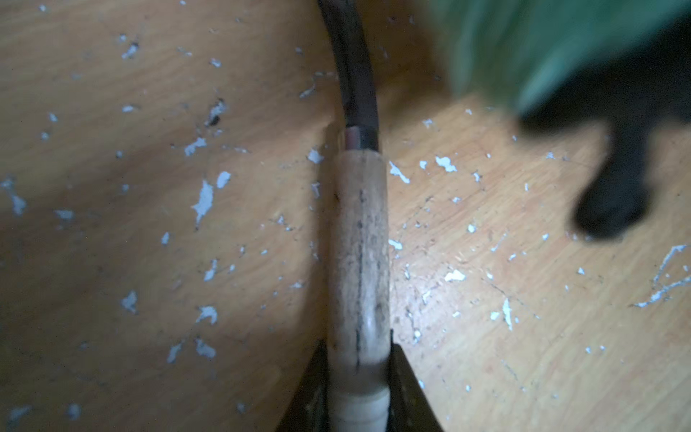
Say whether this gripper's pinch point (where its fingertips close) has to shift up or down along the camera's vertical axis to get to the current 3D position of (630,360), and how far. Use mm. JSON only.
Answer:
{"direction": "down", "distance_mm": 22}

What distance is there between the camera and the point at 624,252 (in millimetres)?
136

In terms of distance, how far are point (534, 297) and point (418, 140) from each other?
9.4 centimetres

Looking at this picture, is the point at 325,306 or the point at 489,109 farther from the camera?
the point at 489,109

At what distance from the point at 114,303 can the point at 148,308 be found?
0.42 inches

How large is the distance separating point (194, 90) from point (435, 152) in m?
0.105

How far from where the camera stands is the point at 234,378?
91 mm

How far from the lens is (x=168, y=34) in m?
0.095

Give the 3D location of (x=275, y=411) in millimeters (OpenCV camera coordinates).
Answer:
(-30, 70, 93)

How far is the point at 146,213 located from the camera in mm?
89

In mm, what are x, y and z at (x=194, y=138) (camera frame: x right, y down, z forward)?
(-62, -30, 94)

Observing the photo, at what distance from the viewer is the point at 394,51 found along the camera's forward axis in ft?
0.373

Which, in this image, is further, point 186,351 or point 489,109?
point 489,109

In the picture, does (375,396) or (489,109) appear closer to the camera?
(375,396)

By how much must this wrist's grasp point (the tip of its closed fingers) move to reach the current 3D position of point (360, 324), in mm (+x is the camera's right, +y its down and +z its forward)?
(2, -18, -16)

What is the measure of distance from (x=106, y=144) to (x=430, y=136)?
0.130m

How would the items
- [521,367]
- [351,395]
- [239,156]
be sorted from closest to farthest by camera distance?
[351,395]
[239,156]
[521,367]

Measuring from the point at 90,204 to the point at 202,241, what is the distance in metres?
0.039

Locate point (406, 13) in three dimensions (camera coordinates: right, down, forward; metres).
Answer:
(0.025, -0.092, 0.116)

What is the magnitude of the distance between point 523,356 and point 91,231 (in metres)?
0.188

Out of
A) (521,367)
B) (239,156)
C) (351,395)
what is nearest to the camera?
(351,395)

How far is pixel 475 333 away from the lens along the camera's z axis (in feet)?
0.372

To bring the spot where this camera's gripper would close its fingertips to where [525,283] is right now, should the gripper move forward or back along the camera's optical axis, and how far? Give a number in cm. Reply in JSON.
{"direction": "forward", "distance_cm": 2.6}

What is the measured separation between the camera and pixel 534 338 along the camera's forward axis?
4.73 inches

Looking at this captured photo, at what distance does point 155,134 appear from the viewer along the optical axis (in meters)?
0.092

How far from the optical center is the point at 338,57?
0.096 meters

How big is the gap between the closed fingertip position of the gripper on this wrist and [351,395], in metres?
0.019
